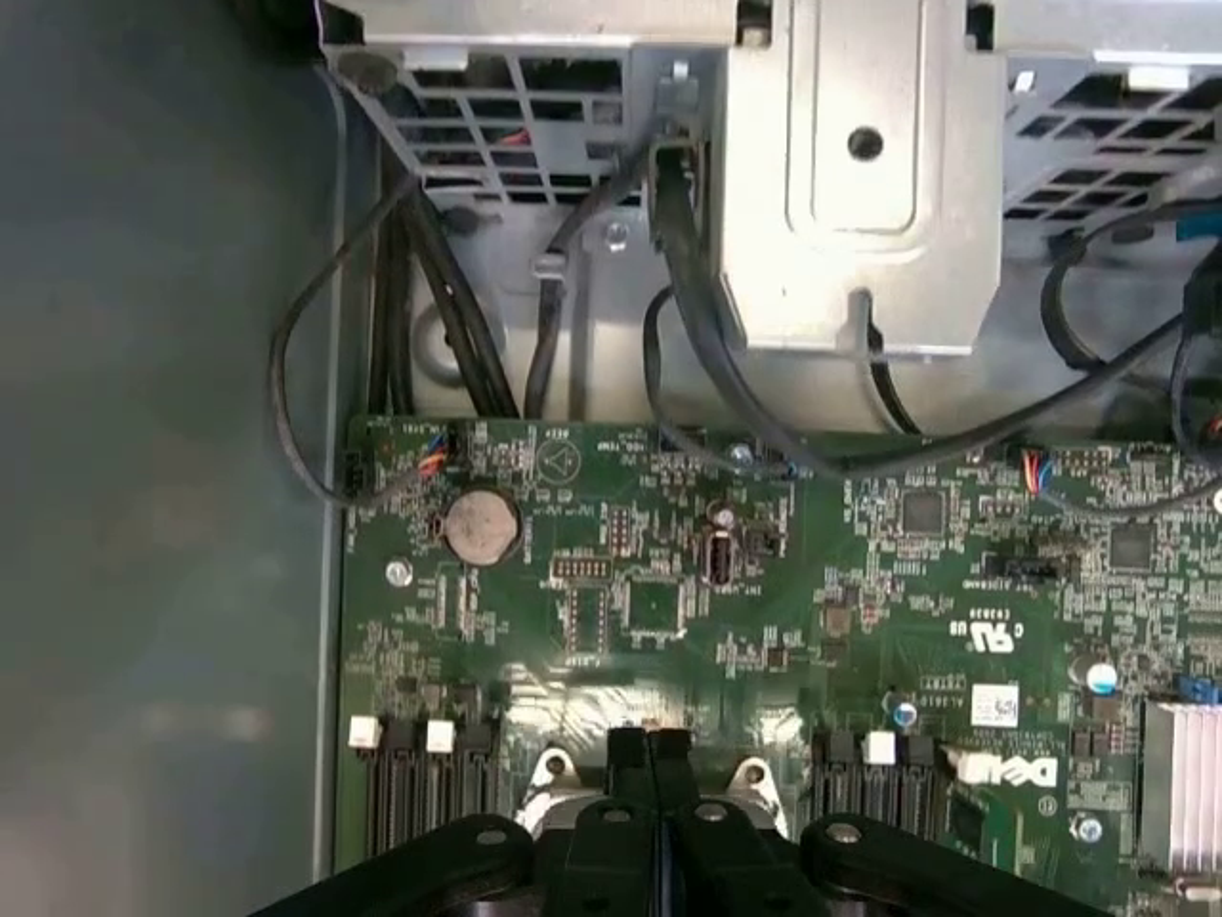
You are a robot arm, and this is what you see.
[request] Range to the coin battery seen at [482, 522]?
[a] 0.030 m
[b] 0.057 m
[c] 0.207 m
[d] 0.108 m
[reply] c
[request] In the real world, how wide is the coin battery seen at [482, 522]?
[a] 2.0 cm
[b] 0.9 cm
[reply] a
